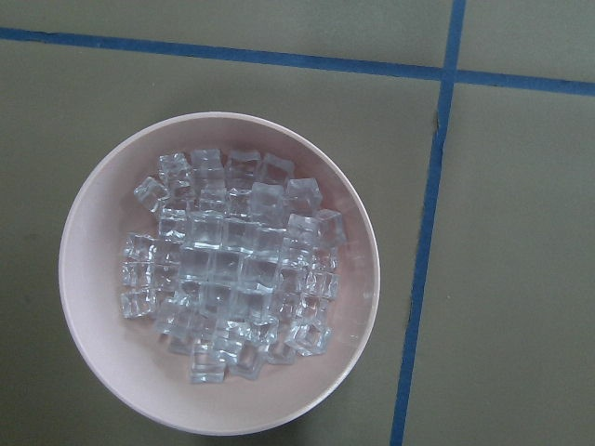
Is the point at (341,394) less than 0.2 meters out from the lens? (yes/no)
no
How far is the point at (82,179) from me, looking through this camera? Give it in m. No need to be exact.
0.37
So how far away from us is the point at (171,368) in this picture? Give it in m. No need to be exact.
0.32
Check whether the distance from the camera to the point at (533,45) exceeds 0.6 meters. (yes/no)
no
